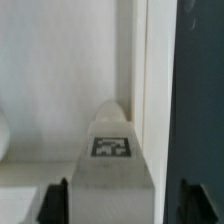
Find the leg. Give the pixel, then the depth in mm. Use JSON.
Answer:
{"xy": [112, 150], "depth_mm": 86}

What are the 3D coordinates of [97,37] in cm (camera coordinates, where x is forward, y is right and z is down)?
(14.3, -1.5, -3.7)

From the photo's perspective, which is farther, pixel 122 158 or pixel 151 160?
pixel 151 160

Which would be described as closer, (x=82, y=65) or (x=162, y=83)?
(x=162, y=83)

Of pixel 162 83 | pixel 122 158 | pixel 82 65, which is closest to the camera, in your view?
pixel 122 158

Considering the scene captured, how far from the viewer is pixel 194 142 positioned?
166 millimetres

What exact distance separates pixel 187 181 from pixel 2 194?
0.18 meters

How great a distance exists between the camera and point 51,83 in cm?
14.9

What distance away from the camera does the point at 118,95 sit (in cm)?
15.3

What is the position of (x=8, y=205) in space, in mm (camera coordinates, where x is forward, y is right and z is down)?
(143, -95, 48)

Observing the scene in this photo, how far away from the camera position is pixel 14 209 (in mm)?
143

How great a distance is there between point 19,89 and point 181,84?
15.5 cm

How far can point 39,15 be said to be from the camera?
0.455 ft

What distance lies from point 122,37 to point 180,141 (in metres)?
0.09

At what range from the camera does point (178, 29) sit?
0.478ft

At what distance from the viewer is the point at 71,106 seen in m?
0.15

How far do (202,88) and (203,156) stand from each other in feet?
0.14

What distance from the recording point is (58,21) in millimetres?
140
